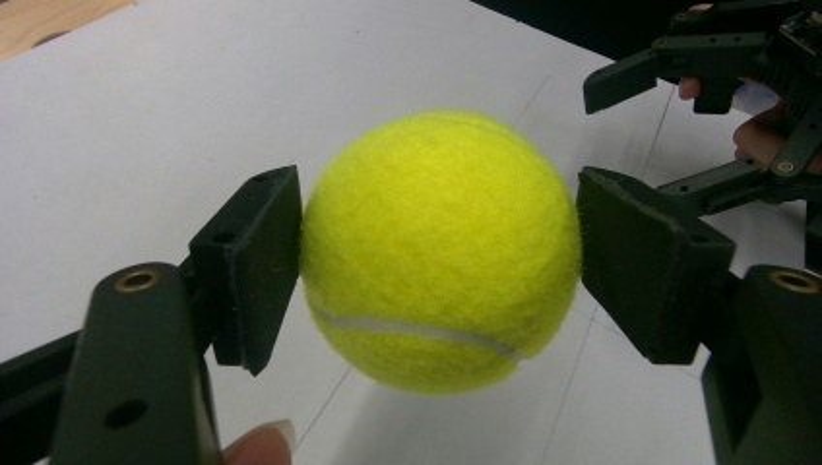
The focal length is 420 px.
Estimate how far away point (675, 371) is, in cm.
21.4
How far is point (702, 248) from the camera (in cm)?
6.9
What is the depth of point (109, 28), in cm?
30.1
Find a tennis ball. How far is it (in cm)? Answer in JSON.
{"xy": [441, 254], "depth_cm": 6.8}
